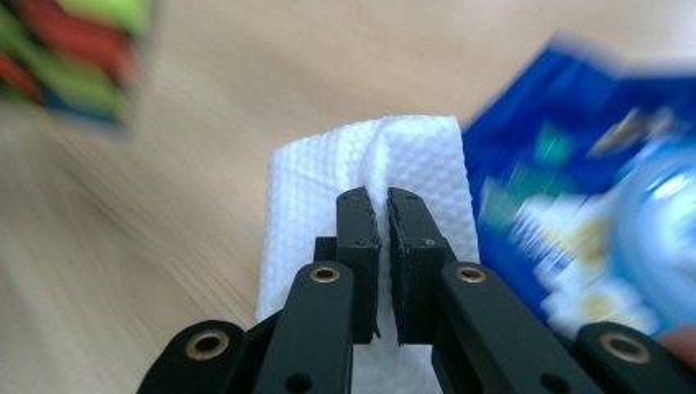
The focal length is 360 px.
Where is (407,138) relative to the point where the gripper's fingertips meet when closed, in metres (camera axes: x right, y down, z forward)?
(0.011, -0.025, 0.002)

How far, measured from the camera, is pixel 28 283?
0.18 metres

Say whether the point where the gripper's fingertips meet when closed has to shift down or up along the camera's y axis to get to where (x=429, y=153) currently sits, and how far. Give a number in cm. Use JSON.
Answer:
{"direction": "up", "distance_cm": 2.0}

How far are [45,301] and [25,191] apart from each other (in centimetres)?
8.2

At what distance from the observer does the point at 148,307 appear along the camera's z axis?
0.16 metres

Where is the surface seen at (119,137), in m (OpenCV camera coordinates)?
(-0.145, -0.038, 0.225)

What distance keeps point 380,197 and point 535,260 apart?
55 mm

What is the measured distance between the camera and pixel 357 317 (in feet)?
0.25

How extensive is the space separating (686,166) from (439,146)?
0.09m

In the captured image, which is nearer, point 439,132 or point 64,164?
point 439,132

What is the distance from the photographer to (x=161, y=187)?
0.20 metres

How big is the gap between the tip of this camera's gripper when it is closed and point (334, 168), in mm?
22

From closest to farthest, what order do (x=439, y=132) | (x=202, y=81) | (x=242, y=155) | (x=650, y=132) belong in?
(x=439, y=132) < (x=650, y=132) < (x=242, y=155) < (x=202, y=81)

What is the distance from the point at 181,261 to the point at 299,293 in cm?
12.9

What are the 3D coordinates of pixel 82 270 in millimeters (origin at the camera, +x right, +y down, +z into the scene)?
(-132, 37, 177)

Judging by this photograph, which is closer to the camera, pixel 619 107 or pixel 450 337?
pixel 450 337

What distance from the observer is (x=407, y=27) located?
24.1 cm

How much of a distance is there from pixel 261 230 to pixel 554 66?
0.502 ft

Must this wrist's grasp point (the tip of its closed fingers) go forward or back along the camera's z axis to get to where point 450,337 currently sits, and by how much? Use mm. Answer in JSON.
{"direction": "back", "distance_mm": 44}

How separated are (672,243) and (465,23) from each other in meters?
0.18

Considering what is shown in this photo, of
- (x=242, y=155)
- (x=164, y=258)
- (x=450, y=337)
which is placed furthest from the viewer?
(x=242, y=155)

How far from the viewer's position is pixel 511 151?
0.15 metres

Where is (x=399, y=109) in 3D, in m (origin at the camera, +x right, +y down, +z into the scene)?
(0.030, -0.050, 0.203)

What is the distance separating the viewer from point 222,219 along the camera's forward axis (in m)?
0.18

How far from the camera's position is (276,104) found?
0.22 m

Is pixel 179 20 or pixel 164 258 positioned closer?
pixel 164 258

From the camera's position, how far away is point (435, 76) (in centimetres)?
21.2
